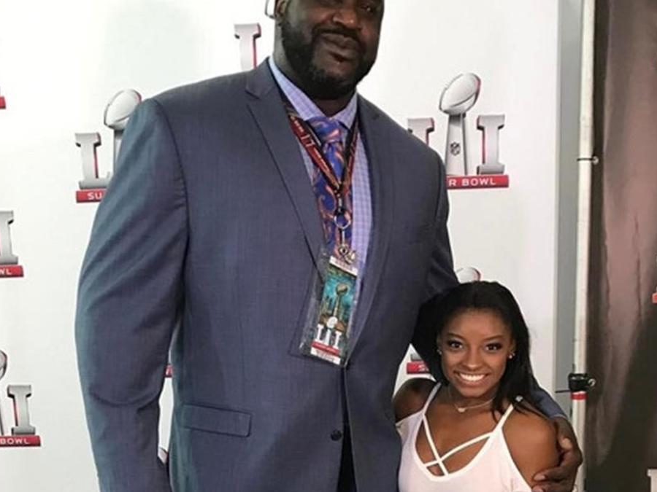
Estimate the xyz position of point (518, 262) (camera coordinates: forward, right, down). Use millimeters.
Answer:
(1803, 470, 41)

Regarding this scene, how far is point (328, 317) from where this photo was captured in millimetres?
1067

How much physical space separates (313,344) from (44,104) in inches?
42.8

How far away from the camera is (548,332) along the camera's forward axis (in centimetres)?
182

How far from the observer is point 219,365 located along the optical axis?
3.46 feet

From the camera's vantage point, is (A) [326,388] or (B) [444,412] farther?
(B) [444,412]

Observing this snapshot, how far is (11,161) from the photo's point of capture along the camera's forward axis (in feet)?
5.93

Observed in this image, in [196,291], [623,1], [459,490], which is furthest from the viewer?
[623,1]

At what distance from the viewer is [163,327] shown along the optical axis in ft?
3.35

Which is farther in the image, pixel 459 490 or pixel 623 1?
pixel 623 1

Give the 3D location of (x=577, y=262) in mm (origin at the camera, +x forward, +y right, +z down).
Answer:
(1714, 586, 40)

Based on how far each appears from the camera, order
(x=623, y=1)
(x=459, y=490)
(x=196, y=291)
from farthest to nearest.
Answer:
(x=623, y=1) > (x=459, y=490) > (x=196, y=291)

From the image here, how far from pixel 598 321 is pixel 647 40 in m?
0.69

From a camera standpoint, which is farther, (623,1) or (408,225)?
(623,1)

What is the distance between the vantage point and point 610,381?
1830 millimetres

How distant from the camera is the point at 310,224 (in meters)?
1.03

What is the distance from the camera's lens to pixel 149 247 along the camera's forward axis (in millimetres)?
975

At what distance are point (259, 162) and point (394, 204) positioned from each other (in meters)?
0.23

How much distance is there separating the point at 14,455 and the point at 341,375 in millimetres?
1232

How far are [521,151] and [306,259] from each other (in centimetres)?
92

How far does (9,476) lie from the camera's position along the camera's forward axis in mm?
1946

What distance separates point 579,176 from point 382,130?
26.4 inches

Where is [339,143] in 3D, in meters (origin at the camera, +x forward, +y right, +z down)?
(1.13, 0.02, -0.16)
